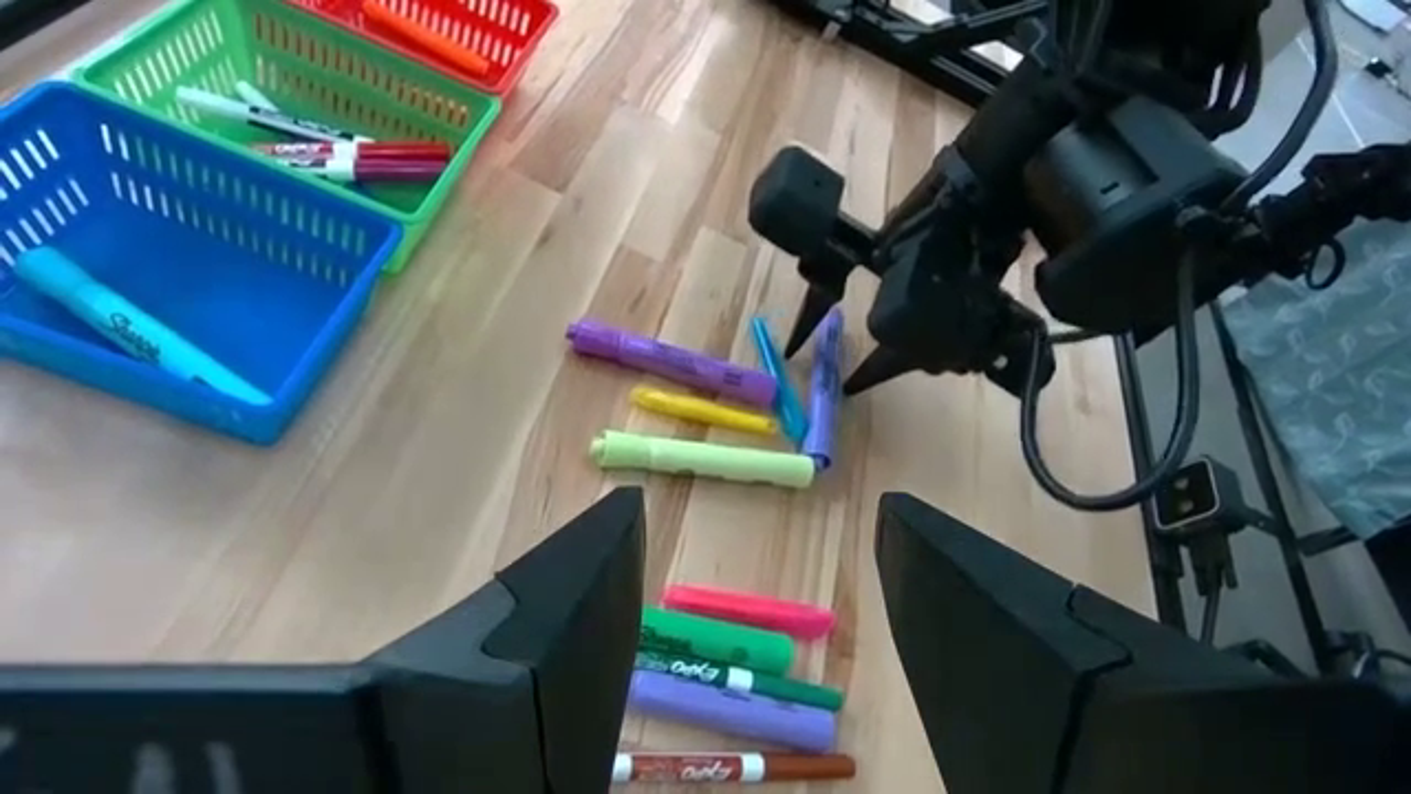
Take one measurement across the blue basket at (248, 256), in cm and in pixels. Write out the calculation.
True span ≈ 11.5 cm
Opposite edges: (119, 395), (211, 144)
Apparent span = √((211 − 119)² + (395 − 144)²) = 267 px
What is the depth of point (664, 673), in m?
0.31
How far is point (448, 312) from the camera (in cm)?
37.8
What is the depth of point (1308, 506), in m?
2.23
